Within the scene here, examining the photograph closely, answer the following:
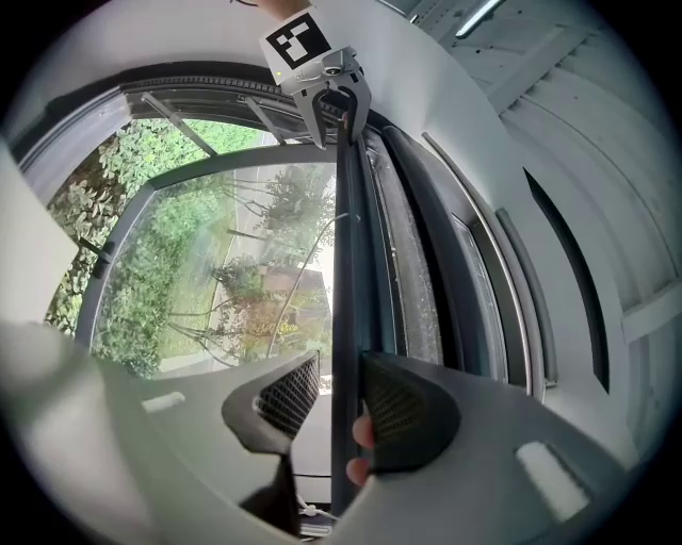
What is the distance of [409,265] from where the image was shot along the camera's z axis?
164 millimetres

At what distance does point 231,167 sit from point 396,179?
1.495 ft

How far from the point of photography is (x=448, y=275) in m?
0.157

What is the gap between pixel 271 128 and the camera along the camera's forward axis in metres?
0.317

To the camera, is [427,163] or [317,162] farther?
[427,163]

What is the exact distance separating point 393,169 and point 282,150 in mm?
303

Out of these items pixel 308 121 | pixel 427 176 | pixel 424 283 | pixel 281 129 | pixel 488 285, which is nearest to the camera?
pixel 424 283

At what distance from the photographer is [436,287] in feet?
0.521

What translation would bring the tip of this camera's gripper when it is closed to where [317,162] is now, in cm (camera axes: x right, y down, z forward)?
(-4.9, -33.9, 26.8)

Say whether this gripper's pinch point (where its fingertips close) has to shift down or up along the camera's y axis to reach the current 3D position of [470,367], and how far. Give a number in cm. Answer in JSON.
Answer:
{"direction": "down", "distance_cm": 3.7}

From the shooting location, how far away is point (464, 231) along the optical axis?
68.0cm

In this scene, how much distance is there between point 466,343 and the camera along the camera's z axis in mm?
125

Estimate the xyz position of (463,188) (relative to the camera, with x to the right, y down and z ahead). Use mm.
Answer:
(229, -154, 238)

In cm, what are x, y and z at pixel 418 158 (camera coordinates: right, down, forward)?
(15.3, -22.1, 25.8)

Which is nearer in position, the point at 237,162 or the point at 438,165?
the point at 237,162

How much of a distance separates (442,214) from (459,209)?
0.607 m

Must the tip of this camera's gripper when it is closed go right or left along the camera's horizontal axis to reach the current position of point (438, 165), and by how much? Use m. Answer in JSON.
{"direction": "right", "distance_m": 0.337}

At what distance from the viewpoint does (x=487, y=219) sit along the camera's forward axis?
0.653ft

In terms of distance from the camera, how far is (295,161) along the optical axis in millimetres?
379

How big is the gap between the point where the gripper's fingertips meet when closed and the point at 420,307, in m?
0.094

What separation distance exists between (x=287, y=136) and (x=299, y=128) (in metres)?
0.041

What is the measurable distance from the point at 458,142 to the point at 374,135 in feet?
0.898

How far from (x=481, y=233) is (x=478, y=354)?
2.651 ft

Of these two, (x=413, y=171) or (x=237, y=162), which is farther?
(x=237, y=162)

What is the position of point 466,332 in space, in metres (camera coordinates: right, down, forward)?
(0.124, 0.059, 0.129)

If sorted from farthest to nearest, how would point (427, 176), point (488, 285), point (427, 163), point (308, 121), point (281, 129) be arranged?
point (488, 285) → point (427, 163) → point (281, 129) → point (427, 176) → point (308, 121)

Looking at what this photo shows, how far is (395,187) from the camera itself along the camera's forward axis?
22.4 cm
